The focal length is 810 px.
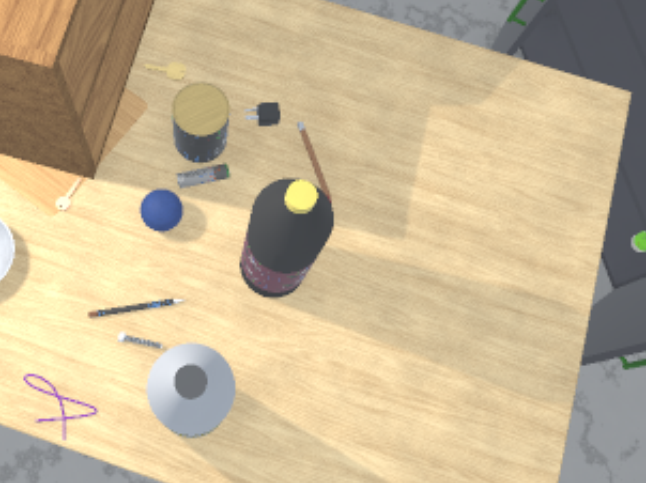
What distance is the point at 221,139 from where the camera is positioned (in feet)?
3.44

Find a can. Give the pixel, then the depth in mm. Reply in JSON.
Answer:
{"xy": [200, 122], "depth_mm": 998}

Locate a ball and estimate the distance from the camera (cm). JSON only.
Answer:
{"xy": [161, 210], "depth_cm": 101.8}

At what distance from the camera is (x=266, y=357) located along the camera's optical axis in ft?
3.44

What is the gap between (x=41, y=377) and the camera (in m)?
0.99

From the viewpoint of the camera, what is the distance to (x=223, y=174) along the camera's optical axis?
108.2 centimetres

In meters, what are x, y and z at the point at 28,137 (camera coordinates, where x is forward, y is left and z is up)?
(0.965, 0.367, 0.129)

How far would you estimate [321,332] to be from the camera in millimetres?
1068

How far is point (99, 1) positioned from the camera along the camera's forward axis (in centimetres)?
94.8

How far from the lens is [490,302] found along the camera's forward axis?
1.11 metres

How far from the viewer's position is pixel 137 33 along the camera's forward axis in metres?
1.12
